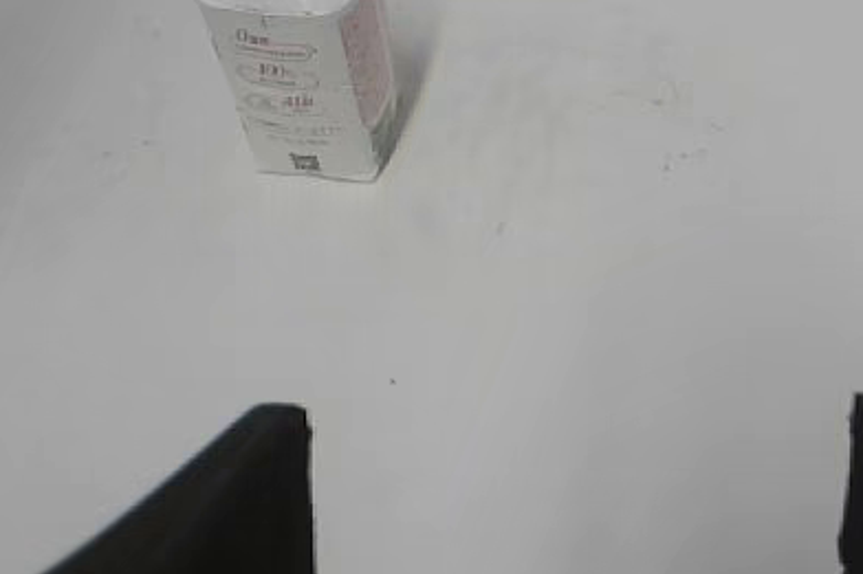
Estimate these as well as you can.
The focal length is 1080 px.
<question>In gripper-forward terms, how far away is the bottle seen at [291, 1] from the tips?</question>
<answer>About 27.8 centimetres along the axis.</answer>
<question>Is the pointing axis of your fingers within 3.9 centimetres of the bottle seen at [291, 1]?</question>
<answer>no</answer>
